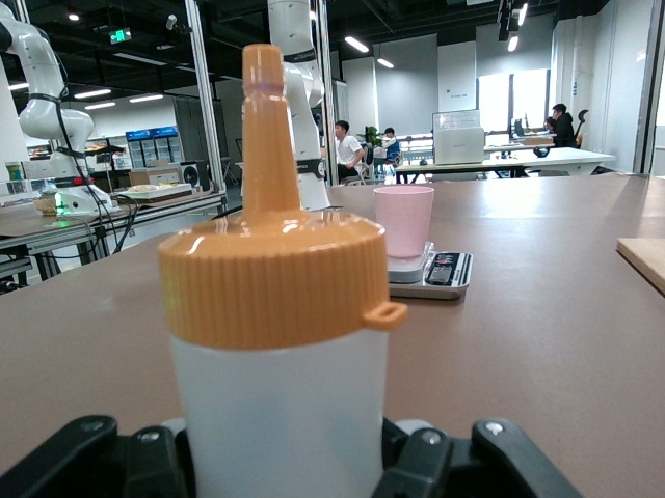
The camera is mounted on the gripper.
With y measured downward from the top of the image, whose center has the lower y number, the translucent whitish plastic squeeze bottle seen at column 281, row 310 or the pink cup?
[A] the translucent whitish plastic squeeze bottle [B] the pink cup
B
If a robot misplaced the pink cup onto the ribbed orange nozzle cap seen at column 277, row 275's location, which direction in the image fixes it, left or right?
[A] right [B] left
A
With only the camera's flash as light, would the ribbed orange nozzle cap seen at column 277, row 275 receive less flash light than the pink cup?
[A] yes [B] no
B
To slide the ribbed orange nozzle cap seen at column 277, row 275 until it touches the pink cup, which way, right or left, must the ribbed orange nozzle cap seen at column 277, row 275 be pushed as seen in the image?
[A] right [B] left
A
